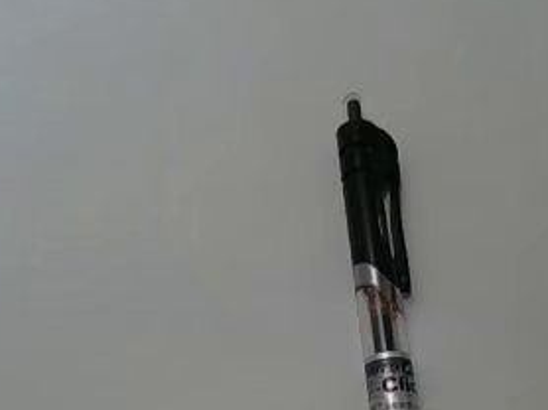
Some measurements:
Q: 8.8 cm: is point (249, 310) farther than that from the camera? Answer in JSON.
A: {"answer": true}
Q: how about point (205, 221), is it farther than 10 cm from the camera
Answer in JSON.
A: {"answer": true}
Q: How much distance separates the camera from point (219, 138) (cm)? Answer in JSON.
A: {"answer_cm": 23.3}
